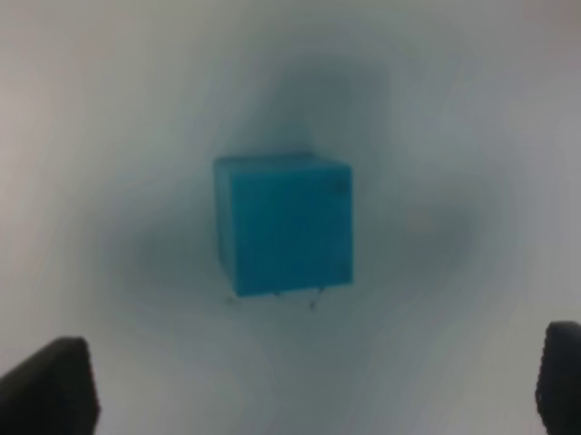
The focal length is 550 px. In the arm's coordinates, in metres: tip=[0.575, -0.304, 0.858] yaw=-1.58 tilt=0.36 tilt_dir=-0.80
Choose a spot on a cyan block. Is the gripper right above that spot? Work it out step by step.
Cyan block: pixel (283, 224)
Where the gripper would land: (248, 289)
Offset right in the image: about 0.011 m
Offset up in the image: about 0.021 m
Image right, in the arm's axes = (cos(yaw), sin(yaw)) = (cos(-1.58), sin(-1.58)) = (-0.009, -1.000)
Image up, in the arm's axes = (-sin(yaw), cos(yaw)) = (1.000, -0.009)
Move = offset right * image right + offset up * image up = 0.011 * (-0.009, -1.000) + 0.021 * (1.000, -0.009) = (0.021, -0.011) m
Goal = tip + move = (0.575, -0.304) + (0.021, -0.011) = (0.596, -0.315) m
Distance to move = sqrt(0.021^2 + (-0.011)^2) = 0.024 m
Lined up (within 0.02 m)? 0.024 >= 0.02, so no
